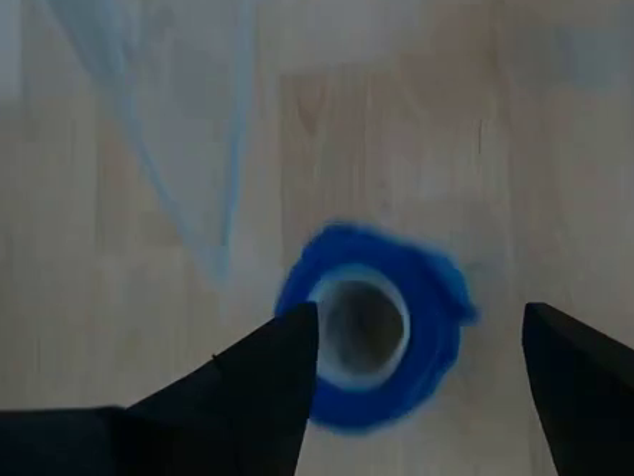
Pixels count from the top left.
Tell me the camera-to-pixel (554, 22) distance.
6.3in
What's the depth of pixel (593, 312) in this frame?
5.8in
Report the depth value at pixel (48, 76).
8.8in
